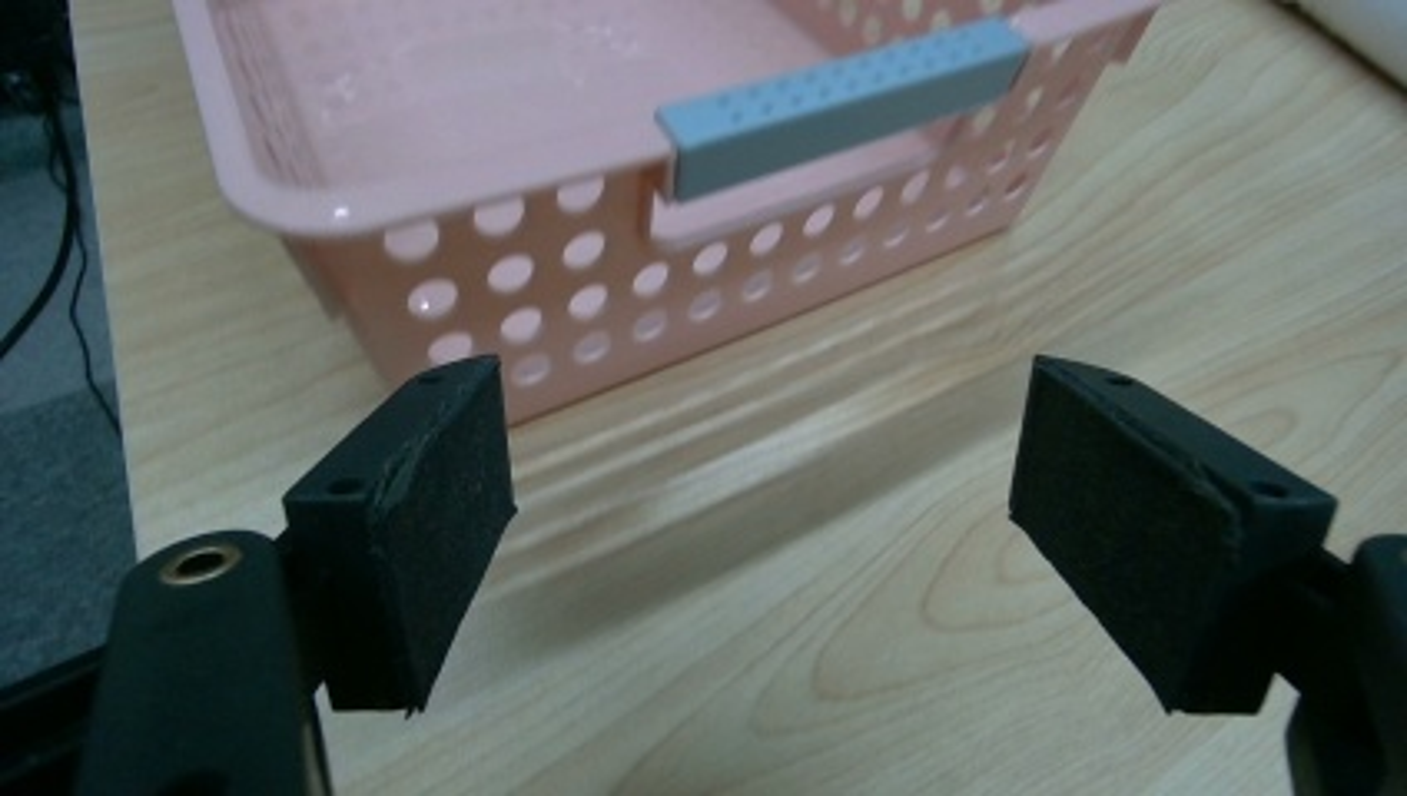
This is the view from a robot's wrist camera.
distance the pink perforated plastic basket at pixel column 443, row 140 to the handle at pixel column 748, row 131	160 millimeters
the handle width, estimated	15 millimeters
